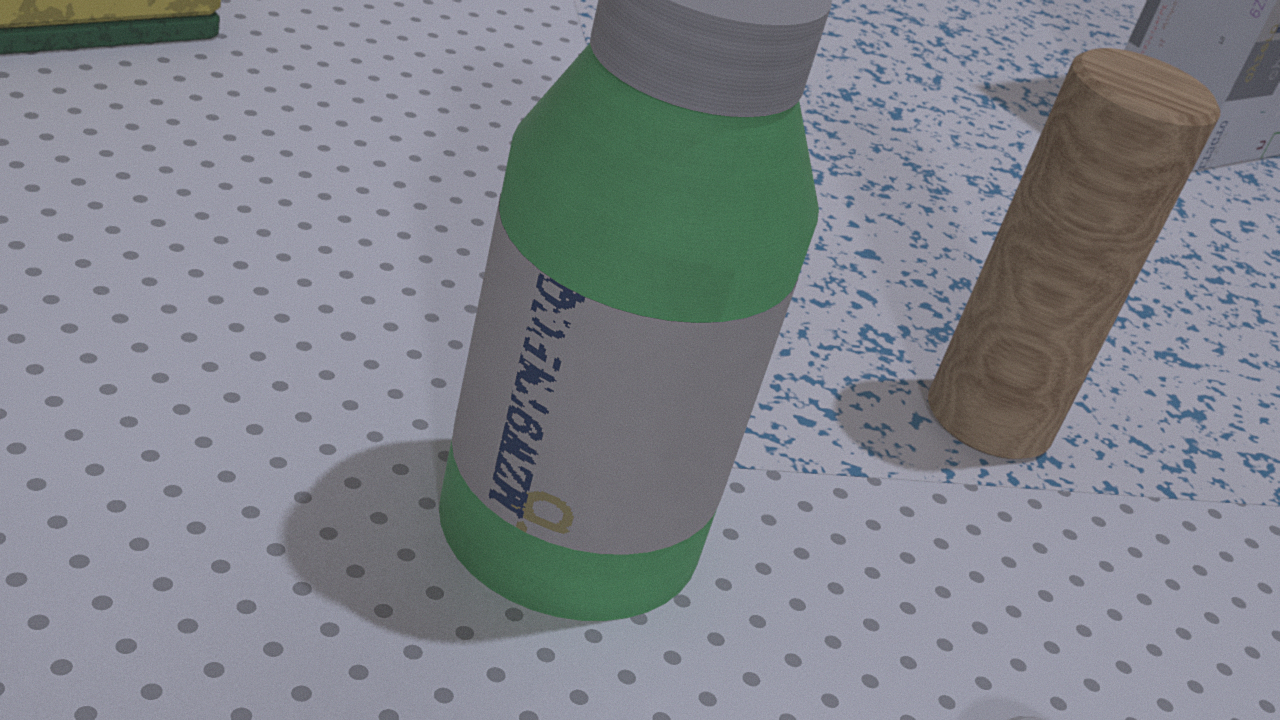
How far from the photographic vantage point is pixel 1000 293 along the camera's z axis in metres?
0.279

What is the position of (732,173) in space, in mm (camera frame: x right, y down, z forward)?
(12, -24, 194)

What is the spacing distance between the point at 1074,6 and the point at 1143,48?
0.096m

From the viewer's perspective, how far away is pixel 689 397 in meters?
0.210

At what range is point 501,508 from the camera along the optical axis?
22.6 centimetres

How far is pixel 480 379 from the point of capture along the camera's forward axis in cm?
22.2

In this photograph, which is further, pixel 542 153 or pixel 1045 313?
pixel 1045 313

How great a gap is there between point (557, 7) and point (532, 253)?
0.235 metres

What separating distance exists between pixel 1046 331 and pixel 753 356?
8.7cm

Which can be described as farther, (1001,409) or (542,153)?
(1001,409)

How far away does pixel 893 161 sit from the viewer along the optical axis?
15.39 inches

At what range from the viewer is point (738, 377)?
0.213 meters

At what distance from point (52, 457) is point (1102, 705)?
0.577 ft

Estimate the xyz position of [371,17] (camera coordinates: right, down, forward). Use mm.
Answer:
(-70, -90, 389)

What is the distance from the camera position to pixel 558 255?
199 mm

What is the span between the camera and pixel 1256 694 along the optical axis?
0.842 feet
